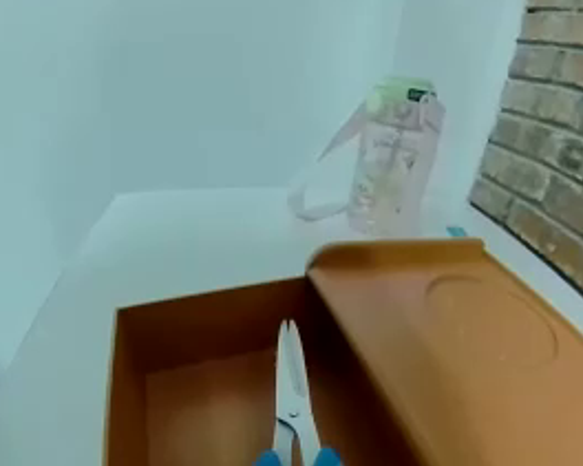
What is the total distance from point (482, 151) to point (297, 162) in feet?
1.102

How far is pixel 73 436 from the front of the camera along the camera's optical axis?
0.147 m

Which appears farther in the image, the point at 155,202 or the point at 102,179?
the point at 102,179

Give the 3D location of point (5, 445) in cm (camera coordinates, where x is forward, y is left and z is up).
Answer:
(13.4, 17.5, -10.9)

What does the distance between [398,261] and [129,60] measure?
48.9 cm

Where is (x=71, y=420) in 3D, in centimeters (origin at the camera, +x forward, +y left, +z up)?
(15.7, 13.6, -10.2)

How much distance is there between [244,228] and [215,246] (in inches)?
2.18

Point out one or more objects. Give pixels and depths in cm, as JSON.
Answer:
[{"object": "orange box", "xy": [122, 438], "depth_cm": 11.2}]

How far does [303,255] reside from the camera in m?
0.359

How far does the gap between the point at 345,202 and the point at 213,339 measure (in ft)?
1.156

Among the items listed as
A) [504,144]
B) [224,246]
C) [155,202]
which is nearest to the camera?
[224,246]

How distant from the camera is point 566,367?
0.132m

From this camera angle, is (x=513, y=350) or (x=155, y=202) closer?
(x=513, y=350)

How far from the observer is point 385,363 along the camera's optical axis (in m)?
0.134

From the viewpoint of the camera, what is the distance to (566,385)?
0.122 meters

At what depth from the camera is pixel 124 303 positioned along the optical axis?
0.263 metres

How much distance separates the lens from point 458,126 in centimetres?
56.6

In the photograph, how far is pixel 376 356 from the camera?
13.8 centimetres
